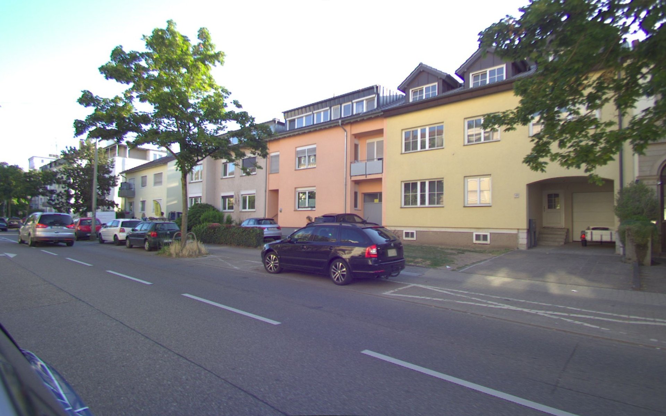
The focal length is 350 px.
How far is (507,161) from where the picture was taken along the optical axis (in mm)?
16400

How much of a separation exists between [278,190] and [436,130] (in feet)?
42.7

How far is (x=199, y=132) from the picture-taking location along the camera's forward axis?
485 inches

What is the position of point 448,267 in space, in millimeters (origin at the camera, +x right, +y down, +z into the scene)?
(3904, 1890, 11187)

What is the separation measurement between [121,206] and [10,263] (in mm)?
47073

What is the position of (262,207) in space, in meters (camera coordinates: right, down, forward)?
(-5.39, 0.06, 28.62)

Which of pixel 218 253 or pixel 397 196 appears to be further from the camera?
pixel 397 196

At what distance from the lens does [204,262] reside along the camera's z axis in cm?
1219

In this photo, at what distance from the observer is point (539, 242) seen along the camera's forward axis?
60.3ft

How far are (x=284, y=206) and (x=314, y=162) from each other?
4.08m

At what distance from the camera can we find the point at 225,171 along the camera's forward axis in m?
34.7

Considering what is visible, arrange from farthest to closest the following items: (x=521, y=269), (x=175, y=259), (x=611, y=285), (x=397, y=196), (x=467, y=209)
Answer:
1. (x=397, y=196)
2. (x=467, y=209)
3. (x=175, y=259)
4. (x=521, y=269)
5. (x=611, y=285)

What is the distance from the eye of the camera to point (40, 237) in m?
16.6

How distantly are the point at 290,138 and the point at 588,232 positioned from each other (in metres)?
19.3

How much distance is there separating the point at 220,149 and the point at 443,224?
11.7m

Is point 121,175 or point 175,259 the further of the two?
point 121,175

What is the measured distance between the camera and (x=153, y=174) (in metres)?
43.0

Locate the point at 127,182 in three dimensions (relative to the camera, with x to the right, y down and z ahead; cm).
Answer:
(-2842, -327, 4895)

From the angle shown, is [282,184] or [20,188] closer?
[282,184]

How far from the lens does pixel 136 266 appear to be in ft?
35.1

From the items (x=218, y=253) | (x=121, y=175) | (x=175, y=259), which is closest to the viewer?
(x=175, y=259)

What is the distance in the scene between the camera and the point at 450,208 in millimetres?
18122

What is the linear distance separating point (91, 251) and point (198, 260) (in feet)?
21.2
